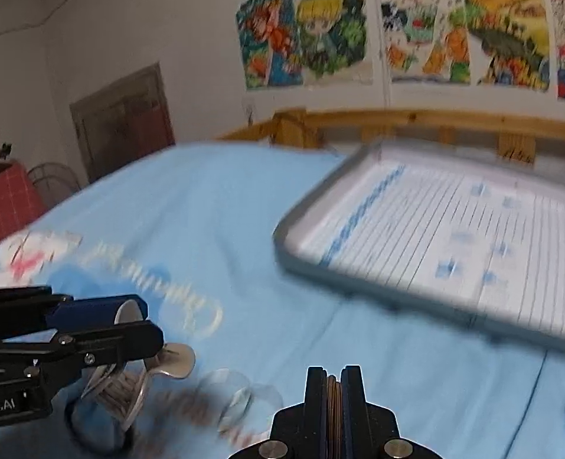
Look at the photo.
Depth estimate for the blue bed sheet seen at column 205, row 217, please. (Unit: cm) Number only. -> 41.5
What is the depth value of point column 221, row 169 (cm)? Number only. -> 47.5
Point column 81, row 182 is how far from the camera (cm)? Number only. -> 224.0
